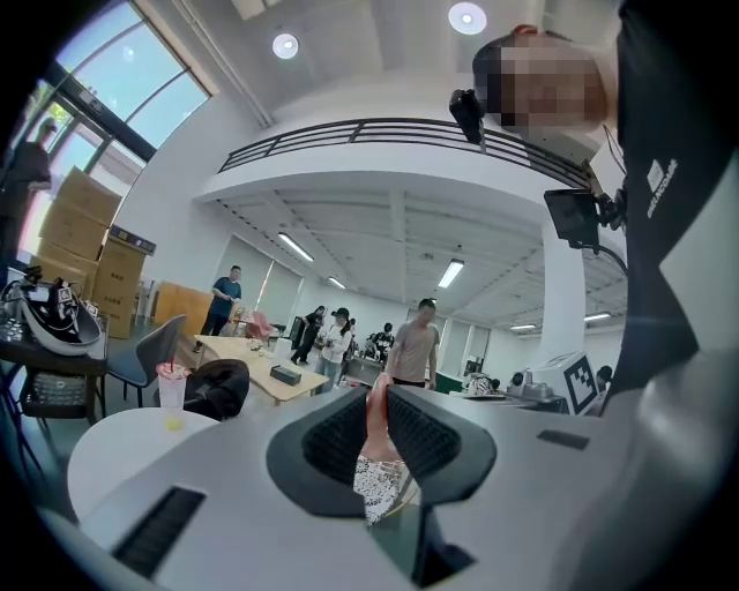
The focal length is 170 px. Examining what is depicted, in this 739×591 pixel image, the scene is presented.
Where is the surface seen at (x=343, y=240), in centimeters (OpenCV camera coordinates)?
(-55.3, -110.9, 325.5)

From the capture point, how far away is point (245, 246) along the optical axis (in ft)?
12.35

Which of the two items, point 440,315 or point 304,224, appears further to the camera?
point 440,315

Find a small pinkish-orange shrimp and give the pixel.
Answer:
(378, 417)

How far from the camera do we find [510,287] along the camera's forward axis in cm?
285.9

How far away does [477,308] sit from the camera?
4459 millimetres

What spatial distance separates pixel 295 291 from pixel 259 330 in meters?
1.86

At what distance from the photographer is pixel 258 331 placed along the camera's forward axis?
3912 mm

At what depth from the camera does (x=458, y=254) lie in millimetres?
2363

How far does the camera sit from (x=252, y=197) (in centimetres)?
241.7

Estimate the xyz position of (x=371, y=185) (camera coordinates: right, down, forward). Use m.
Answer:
(-0.008, -1.051, 1.457)

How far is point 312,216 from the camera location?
2.72 meters

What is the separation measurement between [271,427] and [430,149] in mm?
1903

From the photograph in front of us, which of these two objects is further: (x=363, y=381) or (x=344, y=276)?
(x=344, y=276)

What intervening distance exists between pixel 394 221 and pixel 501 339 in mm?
4556

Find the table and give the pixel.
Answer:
(121, 449)

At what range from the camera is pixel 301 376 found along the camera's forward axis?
154.1 cm

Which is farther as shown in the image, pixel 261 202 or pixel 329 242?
pixel 329 242

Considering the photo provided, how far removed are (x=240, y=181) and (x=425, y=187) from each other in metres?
2.35
